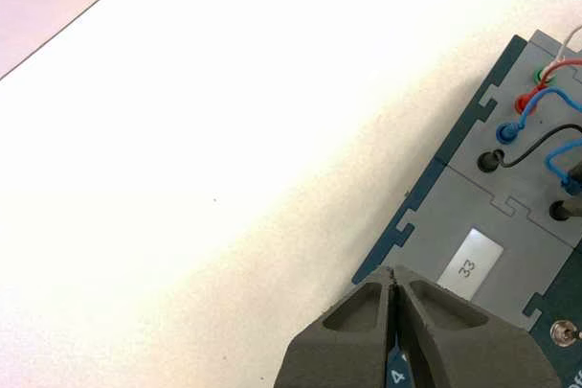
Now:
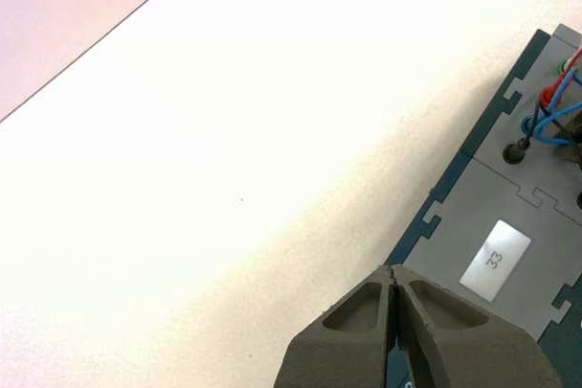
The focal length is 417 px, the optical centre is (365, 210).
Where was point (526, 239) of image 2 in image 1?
[499, 248]
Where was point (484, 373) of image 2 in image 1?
on the gripper
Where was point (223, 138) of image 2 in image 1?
[195, 135]
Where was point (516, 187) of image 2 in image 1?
[490, 195]
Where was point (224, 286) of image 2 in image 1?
[197, 288]
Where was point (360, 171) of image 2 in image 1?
[336, 172]
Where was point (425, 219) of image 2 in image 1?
[398, 227]
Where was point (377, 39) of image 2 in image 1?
[355, 36]
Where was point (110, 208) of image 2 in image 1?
[77, 206]
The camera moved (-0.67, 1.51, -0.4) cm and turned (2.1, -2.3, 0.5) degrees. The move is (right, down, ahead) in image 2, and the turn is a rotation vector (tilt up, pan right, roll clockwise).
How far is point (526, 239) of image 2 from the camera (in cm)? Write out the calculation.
Match in image 1: (499, 248)
Lens distortion: small
With the camera's turn undone = (499, 248) rotated by (-2.1, 2.3, -0.5) degrees = (519, 263)
Shift in y = 263 - 239 = 24 px
Pixels from centre = 263 - 210 = 53 px
Depth = (focal length * move down - pixels from centre * move ahead) / shift = (417 * 1.51 - 53 * (-0.4)) / 24 = (629.67 - (-21.2)) / 24 = 650.87 / 24 = 27.1 cm
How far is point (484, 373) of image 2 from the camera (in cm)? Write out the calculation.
Match in image 1: it moves with the camera, so can't triangulate
Depth by eye: about 7.2 cm
